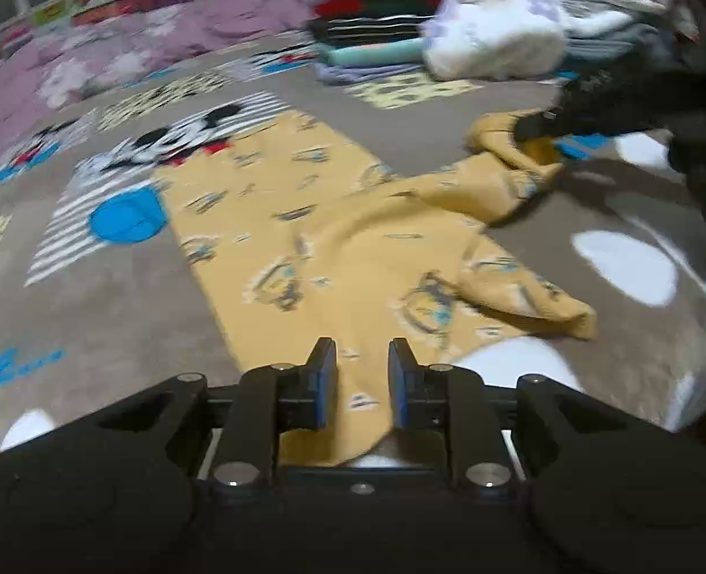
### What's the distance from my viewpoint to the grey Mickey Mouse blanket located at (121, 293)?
23.5cm.

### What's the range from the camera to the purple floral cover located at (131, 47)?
111.2cm.

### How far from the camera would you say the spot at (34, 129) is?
86.1cm.

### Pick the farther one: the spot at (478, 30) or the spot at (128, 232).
The spot at (478, 30).

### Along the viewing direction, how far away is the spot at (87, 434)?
6.4cm.

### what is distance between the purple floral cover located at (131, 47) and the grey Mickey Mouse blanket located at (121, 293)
131.8cm.

